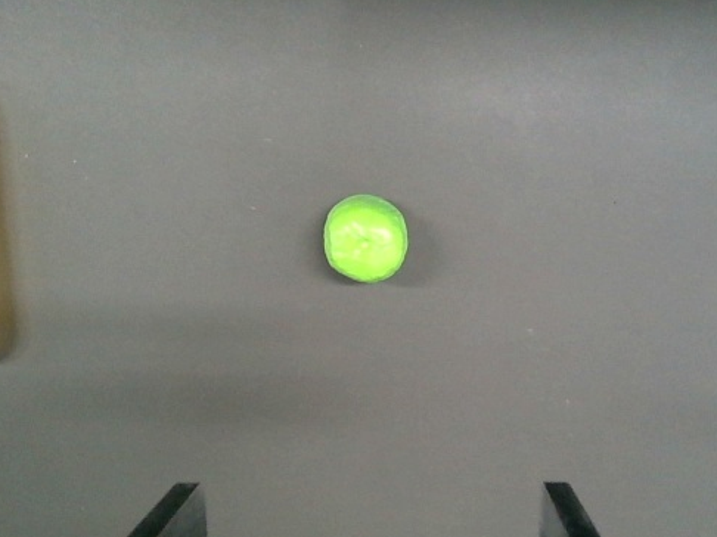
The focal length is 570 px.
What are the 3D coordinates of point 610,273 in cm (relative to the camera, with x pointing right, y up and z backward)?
(24.5, -0.5, -54.0)

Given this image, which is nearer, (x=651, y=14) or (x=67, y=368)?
(x=651, y=14)

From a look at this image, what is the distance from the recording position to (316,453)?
1.913 feet

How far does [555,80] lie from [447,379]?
30.0 cm

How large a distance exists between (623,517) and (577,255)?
0.296 meters

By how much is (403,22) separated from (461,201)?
6.46 inches

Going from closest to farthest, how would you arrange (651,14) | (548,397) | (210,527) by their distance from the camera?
(651,14), (548,397), (210,527)

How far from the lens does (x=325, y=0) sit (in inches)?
20.03

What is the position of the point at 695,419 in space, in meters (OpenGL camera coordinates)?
(0.353, -0.158, -0.563)

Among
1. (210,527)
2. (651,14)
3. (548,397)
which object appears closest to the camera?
(651,14)

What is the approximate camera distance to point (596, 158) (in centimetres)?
52.2

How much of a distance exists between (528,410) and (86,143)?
493mm

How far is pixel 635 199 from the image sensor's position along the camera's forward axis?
0.527 meters

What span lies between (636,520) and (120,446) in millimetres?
553

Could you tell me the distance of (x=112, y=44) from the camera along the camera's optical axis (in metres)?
0.521

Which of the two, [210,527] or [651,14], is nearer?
[651,14]

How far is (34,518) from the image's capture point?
606 mm

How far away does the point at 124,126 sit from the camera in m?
0.533

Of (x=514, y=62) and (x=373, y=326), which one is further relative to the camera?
(x=373, y=326)

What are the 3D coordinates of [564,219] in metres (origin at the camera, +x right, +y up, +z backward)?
(0.196, 0.047, -0.533)

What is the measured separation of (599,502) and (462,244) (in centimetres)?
32.1

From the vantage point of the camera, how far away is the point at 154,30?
1.700ft

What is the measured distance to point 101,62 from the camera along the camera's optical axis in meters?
0.524
